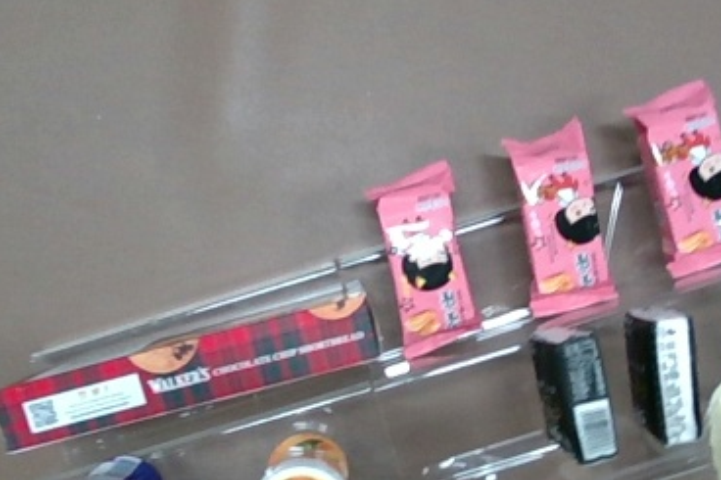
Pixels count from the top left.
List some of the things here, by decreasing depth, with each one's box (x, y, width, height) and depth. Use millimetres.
1. pink snack package: [504, 118, 113, 199]; 498 mm
2. pink snack package: [364, 161, 114, 199]; 495 mm
3. small black box: [531, 325, 86, 139]; 425 mm
4. small black box: [625, 308, 76, 139]; 425 mm

